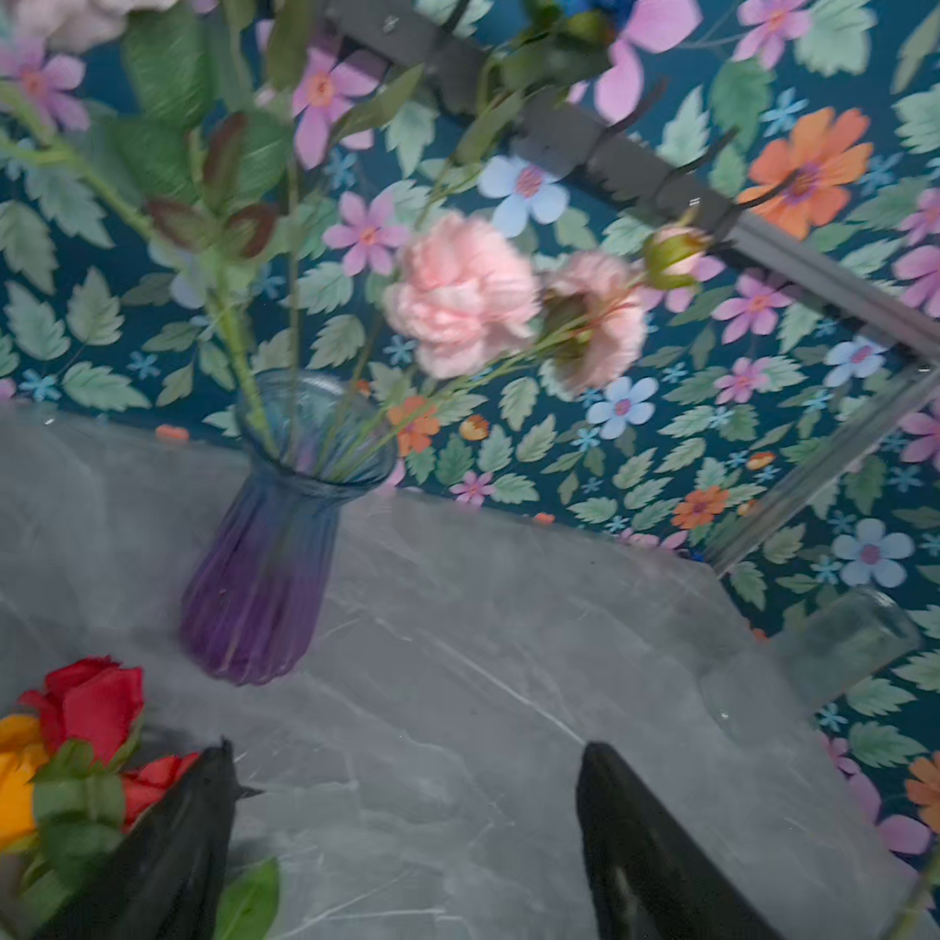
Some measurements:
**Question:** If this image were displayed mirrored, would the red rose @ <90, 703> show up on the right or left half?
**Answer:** Right

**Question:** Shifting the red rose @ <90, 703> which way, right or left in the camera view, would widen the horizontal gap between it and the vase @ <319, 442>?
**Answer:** Left

